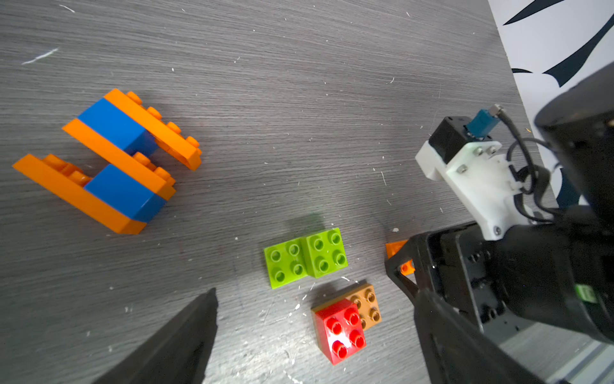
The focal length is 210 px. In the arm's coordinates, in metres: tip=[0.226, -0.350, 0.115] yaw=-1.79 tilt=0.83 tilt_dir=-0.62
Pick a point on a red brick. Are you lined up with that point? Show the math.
Red brick: pixel (342, 329)
Going straight down, the gripper lands at: (265, 280)
Gap right in the image ≈ 0.057 m
Gap up in the image ≈ -0.033 m
Image right, in the arm's axes = (cos(yaw), sin(yaw)) = (cos(-1.79), sin(-1.79)) = (-0.217, -0.976)
Image up, in the arm's axes = (-sin(yaw), cos(yaw)) = (0.976, -0.217)
Move = gap right × image right + gap up × image up = 0.057 × (-0.217, -0.976) + (-0.033) × (0.976, -0.217) = (-0.045, -0.048) m
New position = tip + move = (0.226, -0.350) + (-0.045, -0.048) = (0.181, -0.398) m
Length of the move = √((-0.045)² + (-0.048)²) = 0.066 m
Lined up (within 0.02 m)? 0.066 ≥ 0.02, so no
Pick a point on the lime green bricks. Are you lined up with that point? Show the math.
Lime green bricks: pixel (306, 258)
Going straight down, the gripper lands at: (265, 280)
Gap right in the image ≈ 0.030 m
Gap up in the image ≈ 0.018 m
Image right, in the arm's axes = (cos(yaw), sin(yaw)) = (cos(-1.79), sin(-1.79)) = (-0.217, -0.976)
Image up, in the arm's axes = (-sin(yaw), cos(yaw)) = (0.976, -0.217)
Move = gap right × image right + gap up × image up = 0.030 × (-0.217, -0.976) + 0.018 × (0.976, -0.217) = (0.011, -0.033) m
New position = tip + move = (0.226, -0.350) + (0.011, -0.033) = (0.237, -0.383) m
Length of the move = √(0.011² + (-0.033)²) = 0.035 m
Lined up (within 0.02 m)? 0.035 ≥ 0.02, so no
